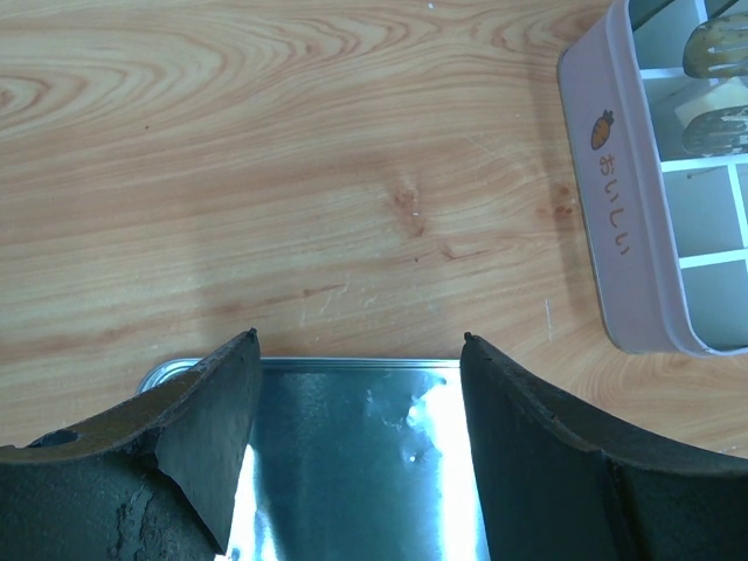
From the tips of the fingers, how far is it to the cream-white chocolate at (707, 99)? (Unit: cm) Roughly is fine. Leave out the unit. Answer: 22
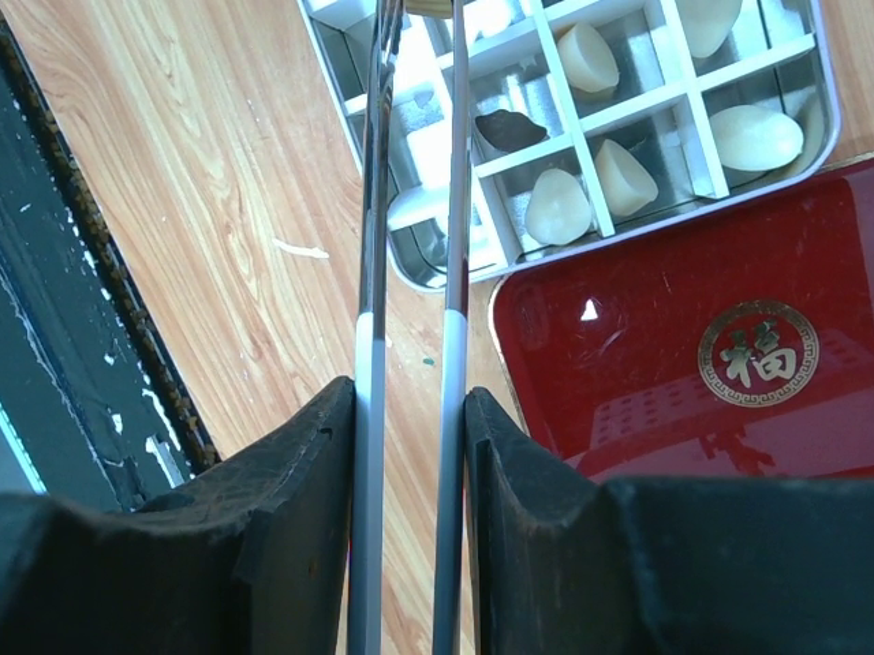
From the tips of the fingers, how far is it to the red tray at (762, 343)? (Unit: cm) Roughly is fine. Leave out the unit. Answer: 22
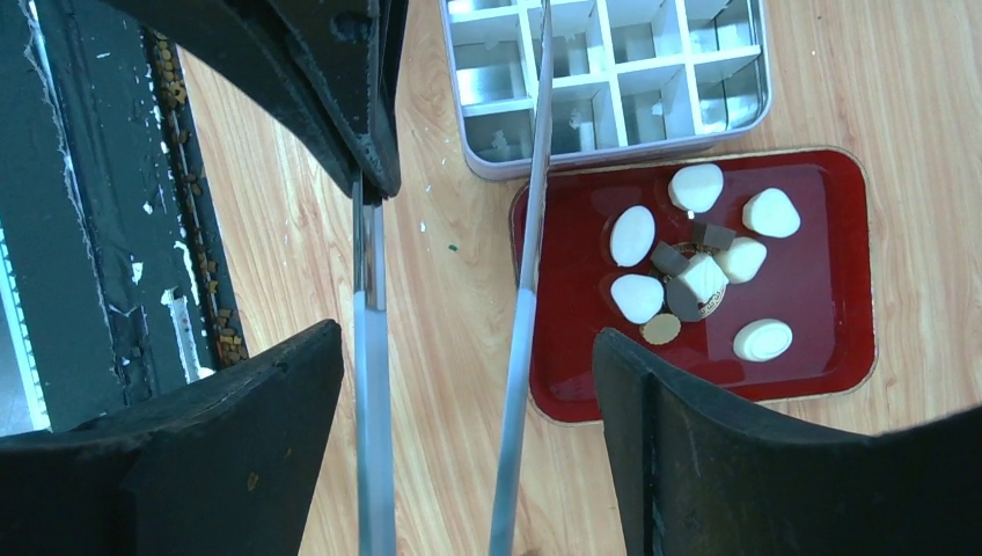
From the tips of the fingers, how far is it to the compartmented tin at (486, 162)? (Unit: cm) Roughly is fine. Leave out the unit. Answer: 16
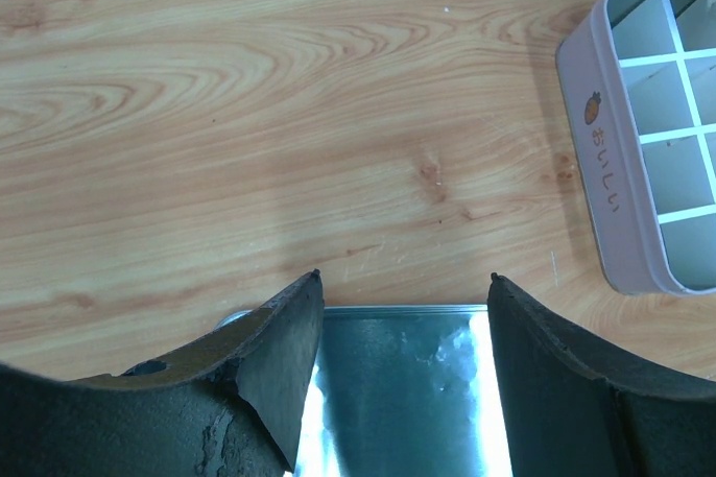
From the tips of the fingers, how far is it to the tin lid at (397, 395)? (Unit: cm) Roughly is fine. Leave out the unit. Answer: 14
